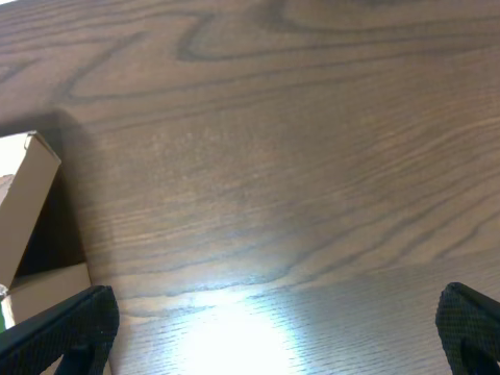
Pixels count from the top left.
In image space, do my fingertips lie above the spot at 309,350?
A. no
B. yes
B
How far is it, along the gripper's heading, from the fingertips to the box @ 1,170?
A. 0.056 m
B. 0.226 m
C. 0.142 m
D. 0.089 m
B
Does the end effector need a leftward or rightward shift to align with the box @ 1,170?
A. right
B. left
B
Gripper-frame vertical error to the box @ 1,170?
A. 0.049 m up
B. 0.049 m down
B
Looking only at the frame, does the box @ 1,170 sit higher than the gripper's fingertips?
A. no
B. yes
B
